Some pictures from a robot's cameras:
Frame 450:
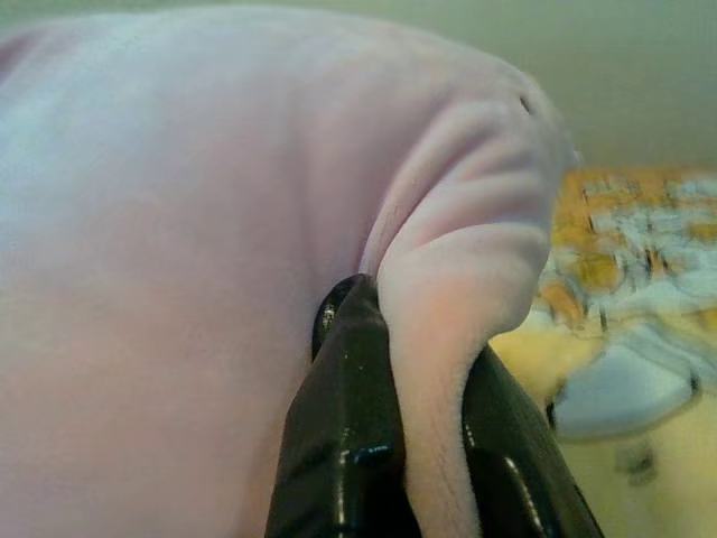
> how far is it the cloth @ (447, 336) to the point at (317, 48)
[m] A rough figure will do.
about 0.09 metres
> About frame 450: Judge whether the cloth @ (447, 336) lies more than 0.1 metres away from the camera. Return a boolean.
false
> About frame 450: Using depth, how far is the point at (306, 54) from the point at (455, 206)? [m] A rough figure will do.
about 0.06 metres
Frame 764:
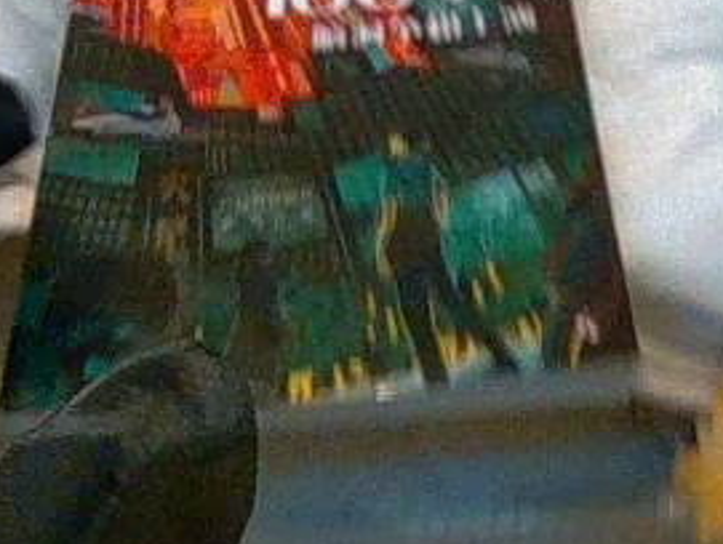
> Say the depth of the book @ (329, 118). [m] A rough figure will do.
about 0.29 metres
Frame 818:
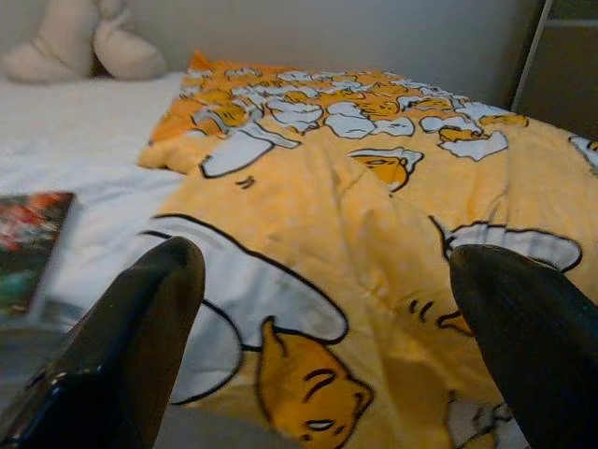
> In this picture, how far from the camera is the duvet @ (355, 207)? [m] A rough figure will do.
about 0.43 metres
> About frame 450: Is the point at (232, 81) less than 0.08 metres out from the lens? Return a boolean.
false
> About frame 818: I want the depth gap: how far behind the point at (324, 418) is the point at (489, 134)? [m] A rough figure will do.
about 0.34 metres
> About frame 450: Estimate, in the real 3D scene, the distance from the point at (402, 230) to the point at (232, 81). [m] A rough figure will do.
about 0.06 metres
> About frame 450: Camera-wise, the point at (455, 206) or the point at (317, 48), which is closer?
the point at (455, 206)
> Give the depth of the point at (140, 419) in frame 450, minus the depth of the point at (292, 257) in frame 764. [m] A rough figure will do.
-0.19 metres
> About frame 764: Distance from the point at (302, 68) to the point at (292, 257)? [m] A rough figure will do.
about 0.06 metres
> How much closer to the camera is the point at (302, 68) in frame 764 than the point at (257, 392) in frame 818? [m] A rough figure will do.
0.09 metres
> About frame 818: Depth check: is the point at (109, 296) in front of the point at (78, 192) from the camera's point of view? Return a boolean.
true
